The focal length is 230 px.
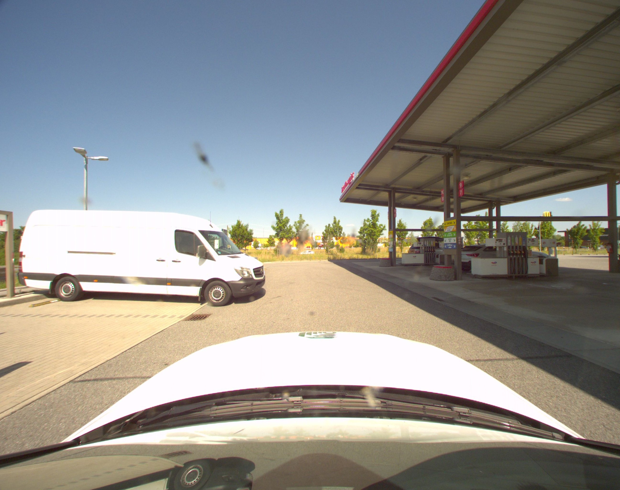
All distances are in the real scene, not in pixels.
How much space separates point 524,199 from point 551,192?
1.78 m

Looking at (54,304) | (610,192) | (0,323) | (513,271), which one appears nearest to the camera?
(0,323)

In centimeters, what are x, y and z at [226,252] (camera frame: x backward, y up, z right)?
(-676, -26, -256)

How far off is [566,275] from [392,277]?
7452 millimetres

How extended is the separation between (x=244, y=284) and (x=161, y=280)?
227cm

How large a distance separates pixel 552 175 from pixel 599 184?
8.71 feet

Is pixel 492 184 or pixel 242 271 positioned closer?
pixel 242 271

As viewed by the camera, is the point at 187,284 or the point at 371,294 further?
the point at 371,294

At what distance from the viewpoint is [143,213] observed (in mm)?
6621

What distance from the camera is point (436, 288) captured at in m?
8.12

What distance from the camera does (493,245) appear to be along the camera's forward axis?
10264 millimetres

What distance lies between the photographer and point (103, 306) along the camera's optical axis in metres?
6.07

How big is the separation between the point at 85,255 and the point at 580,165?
19875mm

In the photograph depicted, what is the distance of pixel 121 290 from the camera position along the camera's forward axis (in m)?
6.50

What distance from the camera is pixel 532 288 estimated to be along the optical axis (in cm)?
773

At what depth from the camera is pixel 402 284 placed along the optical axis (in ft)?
29.9

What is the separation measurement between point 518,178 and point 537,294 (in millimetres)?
10350

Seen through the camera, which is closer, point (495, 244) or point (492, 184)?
point (495, 244)

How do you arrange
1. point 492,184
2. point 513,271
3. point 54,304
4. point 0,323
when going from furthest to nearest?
point 492,184 > point 513,271 > point 54,304 > point 0,323

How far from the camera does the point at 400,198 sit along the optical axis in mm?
20535

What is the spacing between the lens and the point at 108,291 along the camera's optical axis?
6.48m

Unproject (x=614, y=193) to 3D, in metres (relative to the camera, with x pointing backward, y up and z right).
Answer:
(-10.93, 2.32, 14.16)

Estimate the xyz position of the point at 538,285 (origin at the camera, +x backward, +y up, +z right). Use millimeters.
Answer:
(-8130, -1461, 7847)
